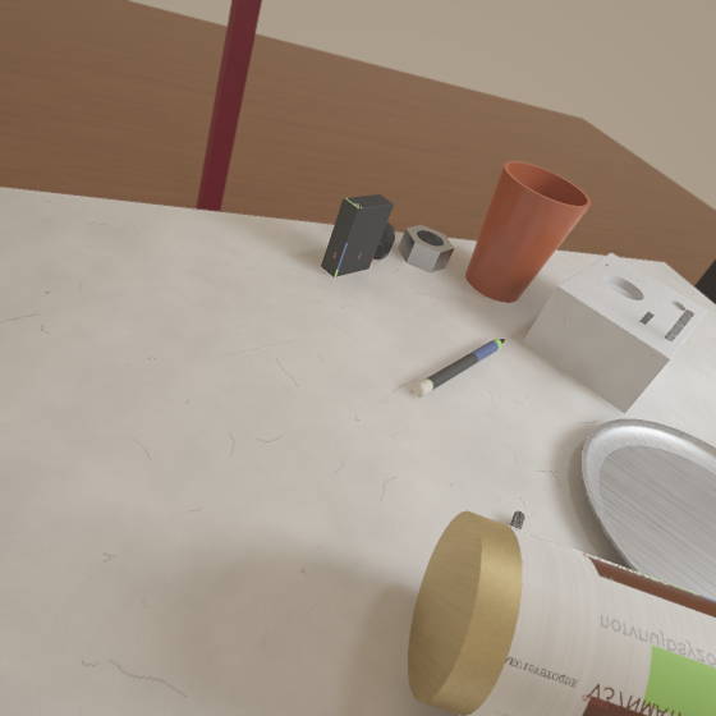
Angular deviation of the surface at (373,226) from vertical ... 0°
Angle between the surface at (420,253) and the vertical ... 1°
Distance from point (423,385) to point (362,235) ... 13.2 centimeters
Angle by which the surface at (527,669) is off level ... 53°
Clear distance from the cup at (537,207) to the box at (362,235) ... 8.7 centimeters
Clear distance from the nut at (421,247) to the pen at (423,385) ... 9.1 centimeters
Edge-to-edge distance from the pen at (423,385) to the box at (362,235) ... 11.0 centimeters
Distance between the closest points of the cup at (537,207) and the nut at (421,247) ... 1.6 centimeters
